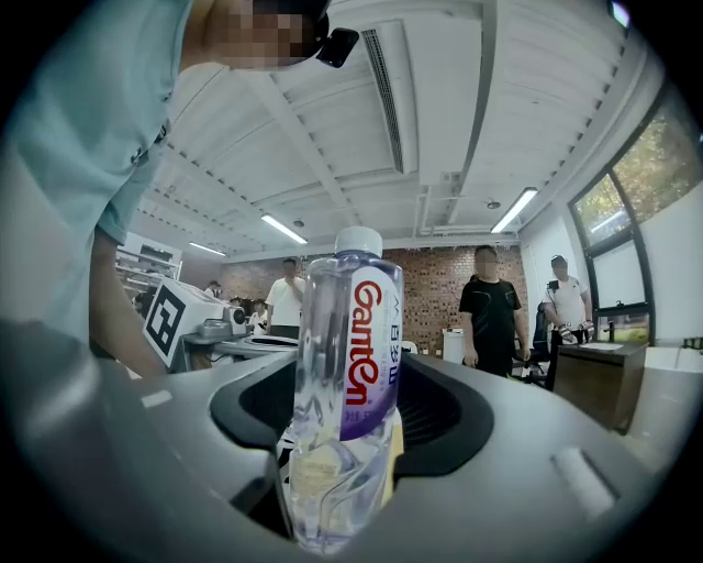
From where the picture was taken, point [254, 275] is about 4.7 m away.
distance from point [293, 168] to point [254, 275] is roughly 3.7 m
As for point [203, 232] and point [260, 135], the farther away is point [203, 232].
